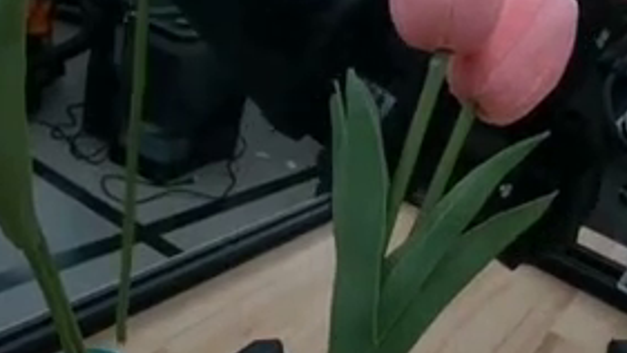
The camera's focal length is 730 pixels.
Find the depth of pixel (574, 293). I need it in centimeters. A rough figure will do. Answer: 73 cm
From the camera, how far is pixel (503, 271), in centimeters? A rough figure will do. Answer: 74 cm
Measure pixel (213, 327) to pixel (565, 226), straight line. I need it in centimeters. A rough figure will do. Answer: 28 cm
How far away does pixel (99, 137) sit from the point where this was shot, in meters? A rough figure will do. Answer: 2.68 m
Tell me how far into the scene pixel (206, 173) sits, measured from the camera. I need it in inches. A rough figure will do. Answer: 106 in
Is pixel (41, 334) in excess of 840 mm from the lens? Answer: no
